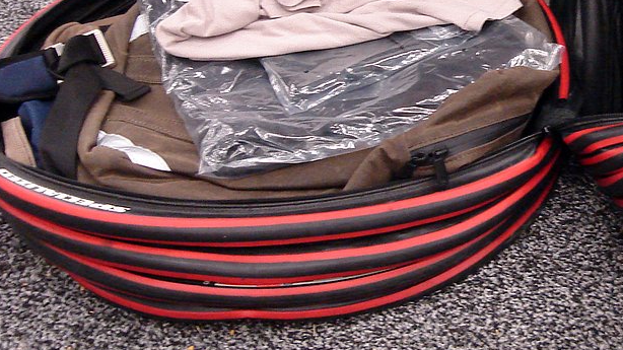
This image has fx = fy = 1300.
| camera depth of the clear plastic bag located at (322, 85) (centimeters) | 129 |
